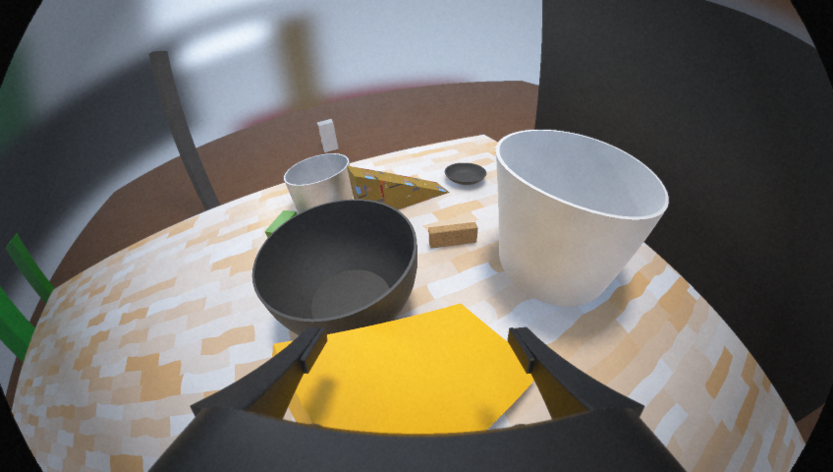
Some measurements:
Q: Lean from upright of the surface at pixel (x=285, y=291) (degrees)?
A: 26 degrees
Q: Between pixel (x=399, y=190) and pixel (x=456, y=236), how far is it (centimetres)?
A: 12.1 centimetres
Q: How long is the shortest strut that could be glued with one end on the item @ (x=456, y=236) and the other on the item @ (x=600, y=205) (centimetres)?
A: 2.8 centimetres
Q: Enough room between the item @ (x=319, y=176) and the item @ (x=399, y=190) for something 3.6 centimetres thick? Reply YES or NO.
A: NO
